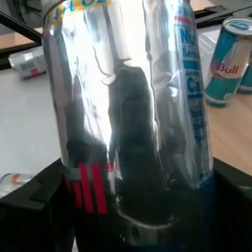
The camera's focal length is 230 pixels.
How far off is the silver can at [127, 105] from whoever took this picture? Round it.
Answer: 0.07 metres
Looking at this photo, what's the depth of the point at [146, 76]? Round it.
Answer: 0.07 metres
Estimate depth: the point at [133, 228]. Round it.
Answer: 0.07 metres
I need the actual distance from the point at [209, 105] to the silver can at [127, 105], not the on-screen one. Round it.
Answer: 0.36 metres
Estimate the distance that separates the point at [133, 228] and the point at [185, 192]. Round it.
Answer: 0.02 metres
In this picture, how far from the camera is the point at [209, 105]? Round it.
Answer: 0.40 metres
